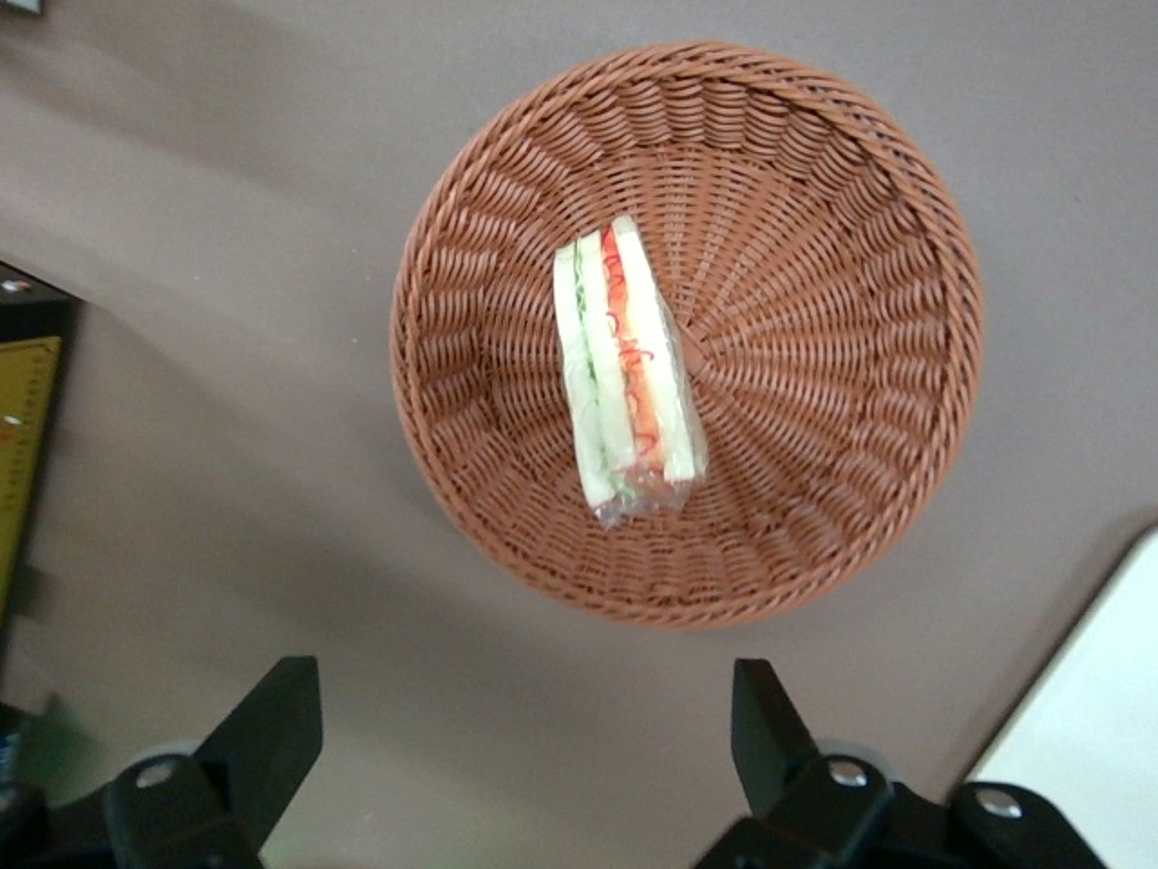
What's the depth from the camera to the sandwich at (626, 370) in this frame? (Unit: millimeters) 314 mm
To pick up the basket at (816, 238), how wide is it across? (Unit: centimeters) 29 cm
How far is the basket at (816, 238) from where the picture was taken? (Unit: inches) 14 in
